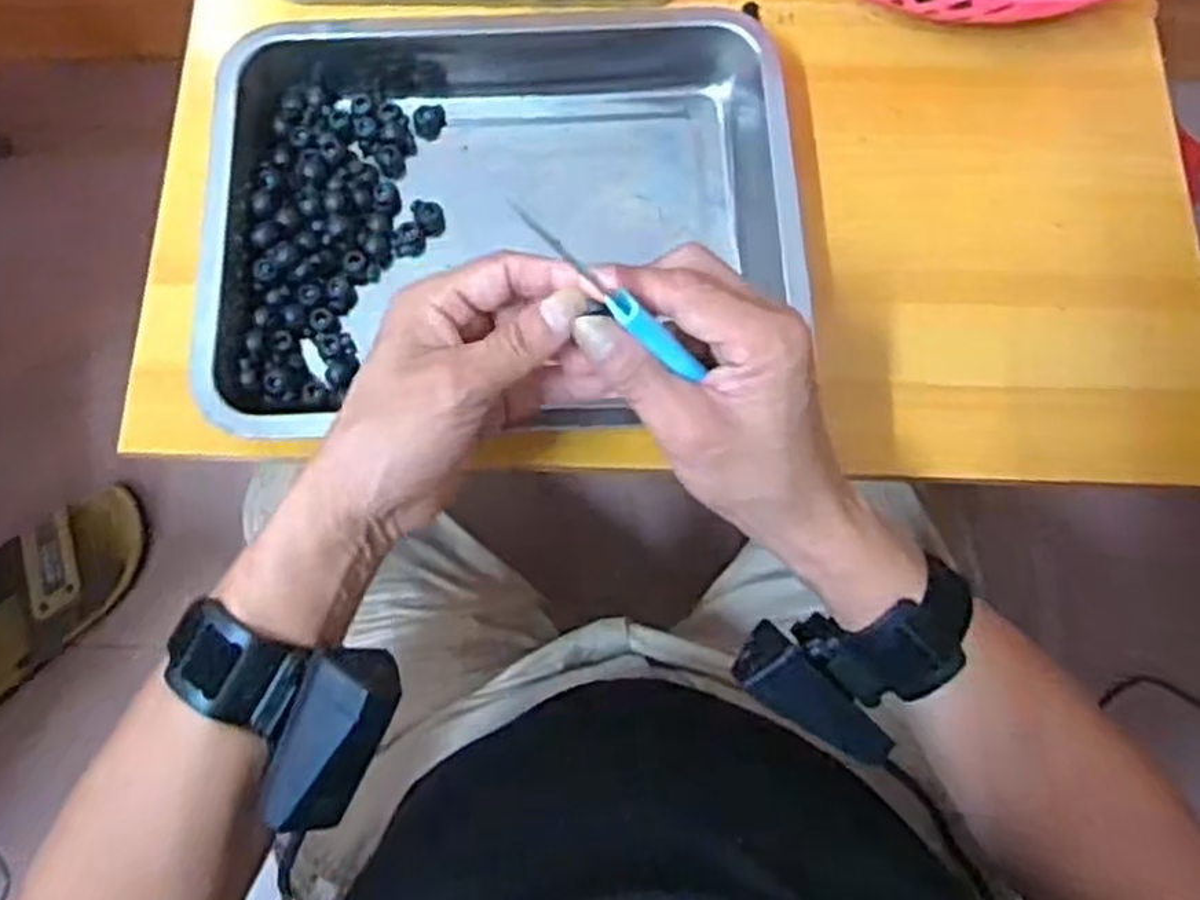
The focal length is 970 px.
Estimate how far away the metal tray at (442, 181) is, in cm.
54.3
